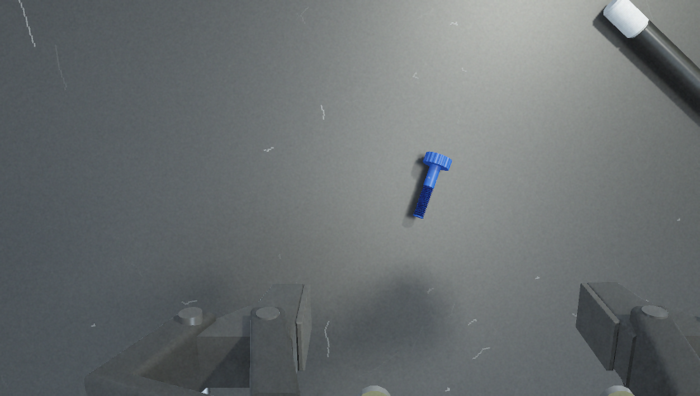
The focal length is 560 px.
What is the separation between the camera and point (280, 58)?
196mm

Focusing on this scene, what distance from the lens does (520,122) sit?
21.0 centimetres

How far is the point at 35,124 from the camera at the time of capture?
183mm

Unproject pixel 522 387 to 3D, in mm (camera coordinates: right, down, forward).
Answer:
(63, 69, 206)

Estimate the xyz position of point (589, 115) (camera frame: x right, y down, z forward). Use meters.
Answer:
(0.091, -0.032, 0.214)

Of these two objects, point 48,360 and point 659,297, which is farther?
point 659,297

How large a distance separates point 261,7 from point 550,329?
0.156 meters

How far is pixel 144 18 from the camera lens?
0.190 m

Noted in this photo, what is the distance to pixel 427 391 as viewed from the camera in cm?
20.1

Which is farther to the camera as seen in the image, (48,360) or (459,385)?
(459,385)

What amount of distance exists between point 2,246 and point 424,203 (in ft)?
0.455

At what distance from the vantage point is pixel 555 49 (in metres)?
0.213

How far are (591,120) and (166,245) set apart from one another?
0.530ft

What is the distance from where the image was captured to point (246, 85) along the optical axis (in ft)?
0.637

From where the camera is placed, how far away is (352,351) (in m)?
0.197

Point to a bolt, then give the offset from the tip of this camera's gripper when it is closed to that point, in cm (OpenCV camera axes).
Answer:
(431,179), offset (0.7, -3.1, 6.7)

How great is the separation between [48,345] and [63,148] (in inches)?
2.50
